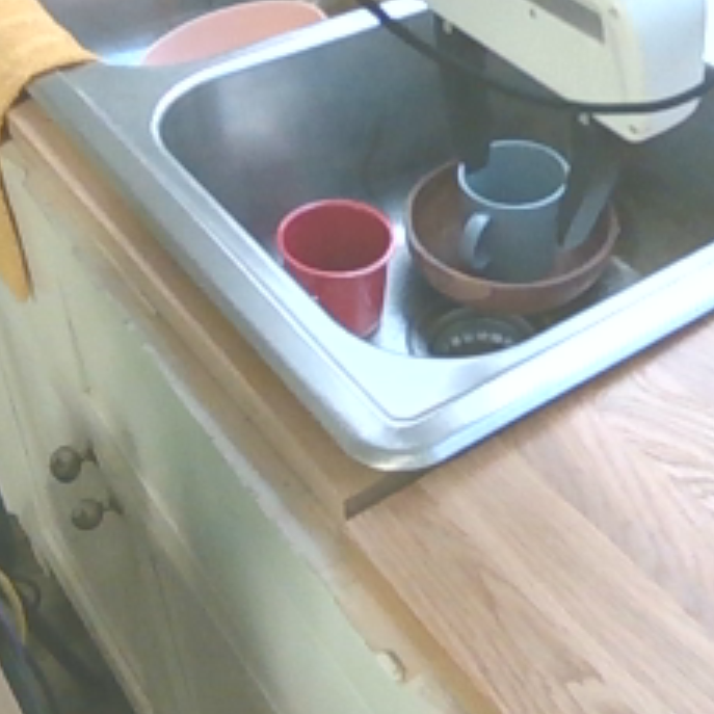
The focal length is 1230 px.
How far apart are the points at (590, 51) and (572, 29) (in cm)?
1.4
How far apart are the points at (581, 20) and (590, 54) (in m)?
0.016
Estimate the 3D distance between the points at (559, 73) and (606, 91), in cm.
3.2
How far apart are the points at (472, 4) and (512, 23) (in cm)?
3.2
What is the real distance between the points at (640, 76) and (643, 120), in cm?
2.2
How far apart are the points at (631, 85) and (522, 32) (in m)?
0.078
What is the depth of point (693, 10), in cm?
51.8
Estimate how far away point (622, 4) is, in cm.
50.4
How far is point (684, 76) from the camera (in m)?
0.528
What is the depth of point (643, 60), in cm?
51.2
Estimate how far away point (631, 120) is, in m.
0.536
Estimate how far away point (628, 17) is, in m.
0.504
